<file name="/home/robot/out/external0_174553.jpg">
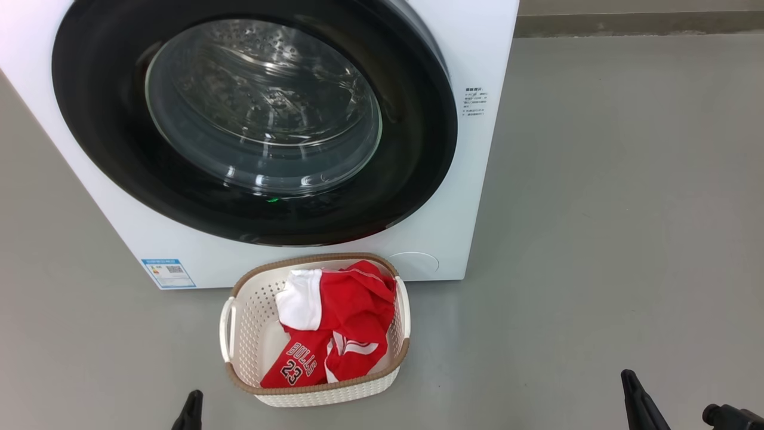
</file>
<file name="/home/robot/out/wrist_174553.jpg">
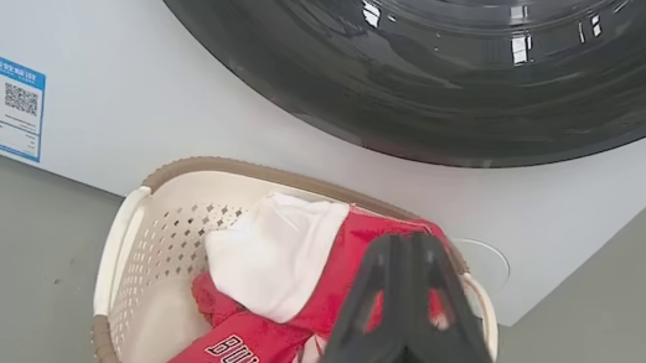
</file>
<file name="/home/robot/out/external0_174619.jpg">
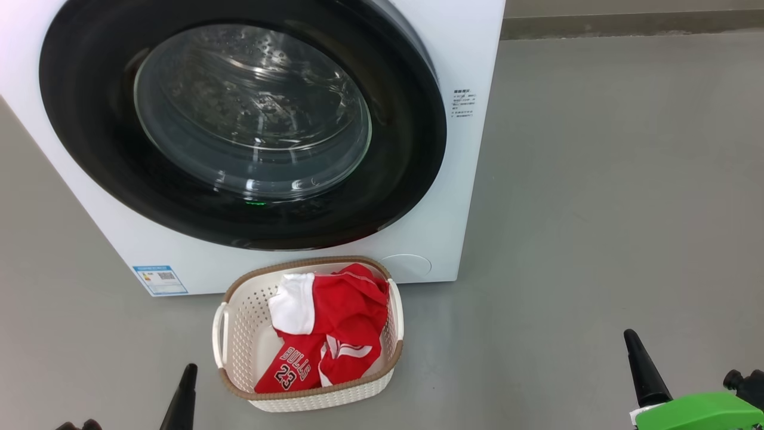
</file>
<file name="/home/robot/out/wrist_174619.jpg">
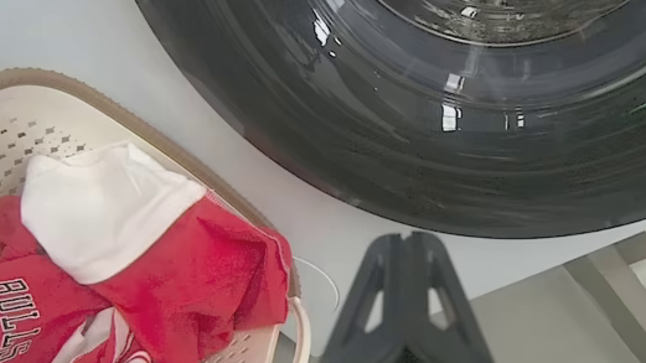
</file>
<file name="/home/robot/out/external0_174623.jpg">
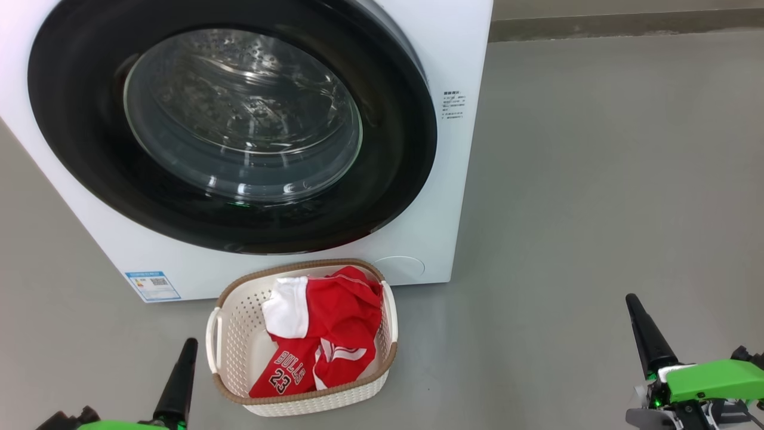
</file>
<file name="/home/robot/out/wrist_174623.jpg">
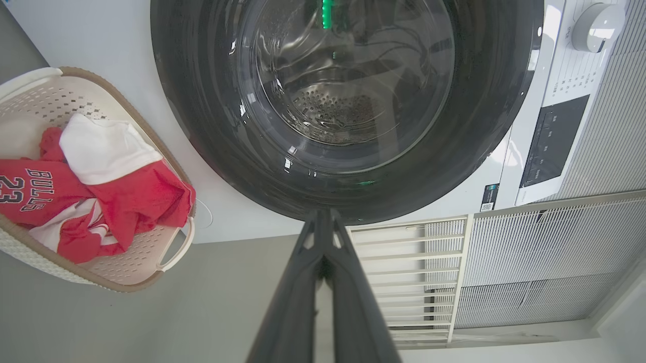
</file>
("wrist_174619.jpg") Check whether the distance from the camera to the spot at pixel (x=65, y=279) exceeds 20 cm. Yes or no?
yes
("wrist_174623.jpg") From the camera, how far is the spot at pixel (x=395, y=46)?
About 34.0 cm from the camera.
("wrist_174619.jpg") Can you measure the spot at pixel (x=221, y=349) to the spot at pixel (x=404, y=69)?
Approximately 29.6 cm.
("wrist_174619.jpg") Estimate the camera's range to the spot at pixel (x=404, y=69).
Somewhere near 44.7 cm.
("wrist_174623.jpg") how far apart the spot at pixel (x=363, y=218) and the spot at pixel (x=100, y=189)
Close to 42.6 cm.
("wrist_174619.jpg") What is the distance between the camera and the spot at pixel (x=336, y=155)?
Close to 47.4 cm.
